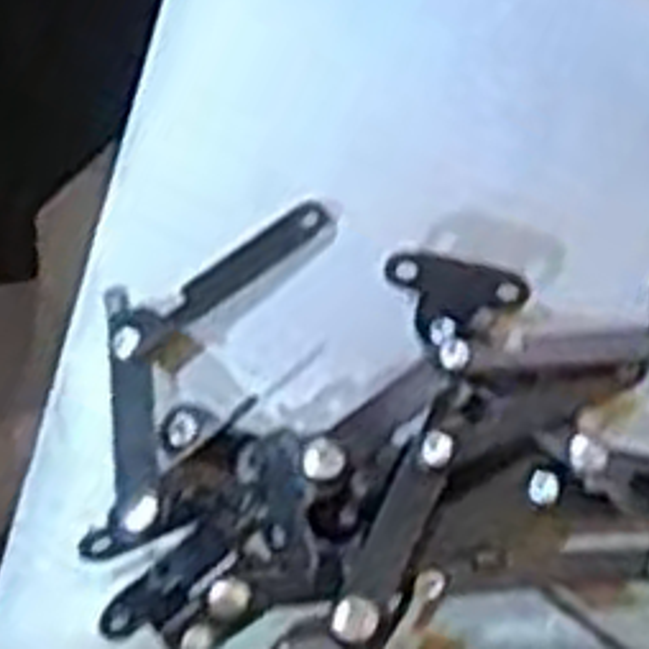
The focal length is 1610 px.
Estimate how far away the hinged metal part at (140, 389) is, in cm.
32.4
